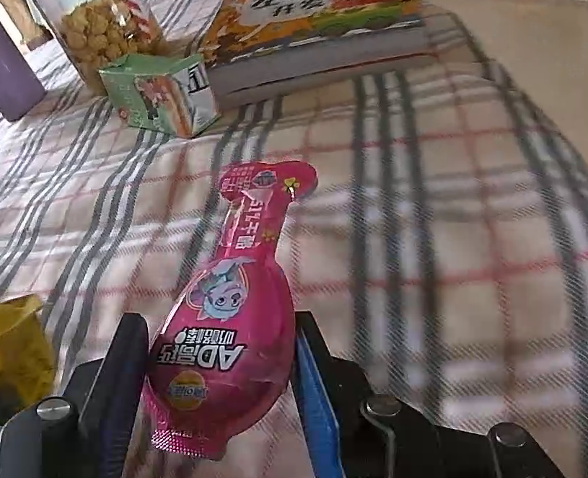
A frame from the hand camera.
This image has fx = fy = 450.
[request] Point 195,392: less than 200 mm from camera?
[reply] yes
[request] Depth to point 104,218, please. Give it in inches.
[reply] 9.6 in
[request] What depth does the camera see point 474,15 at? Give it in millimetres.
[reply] 1256 mm
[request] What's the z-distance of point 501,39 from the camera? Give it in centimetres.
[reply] 113.9 cm
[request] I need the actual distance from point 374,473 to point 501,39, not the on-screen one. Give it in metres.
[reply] 1.387 m
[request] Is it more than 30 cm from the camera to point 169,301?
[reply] no
